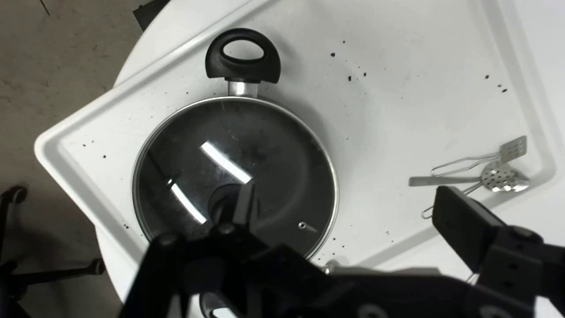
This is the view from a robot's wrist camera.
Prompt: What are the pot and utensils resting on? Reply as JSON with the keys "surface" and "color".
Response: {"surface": "tray", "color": "white"}

Prompt: Which is nearer in depth, the spot at pixel (x=528, y=165) or the spot at pixel (x=46, y=39)?
Response: spot at pixel (x=528, y=165)

Prompt: What's the spatial distance between the spot at pixel (x=107, y=124) and the spot at pixel (x=74, y=115), in centimetres? Round it. Leave out the unit.
Response: 4

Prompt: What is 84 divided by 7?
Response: It is 12.

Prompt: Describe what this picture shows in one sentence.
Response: A view from above shows a dark pot with black handles, some small metal utensils and scattered dark crumbs on a white tray, with black gripper parts at the bottom of the view.

Prompt: closer to camera: the lid at (x=273, y=128) or the spot at pixel (x=468, y=160)?
Response: lid at (x=273, y=128)

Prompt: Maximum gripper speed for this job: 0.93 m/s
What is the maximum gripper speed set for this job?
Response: 0.93 m/s

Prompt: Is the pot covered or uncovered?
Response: The pot is covered with a glass lid.

Prompt: So how far is the spot at pixel (x=468, y=160) from the lid at (x=273, y=128), in centimetres? Round it. Leave out the unit.
Response: 32

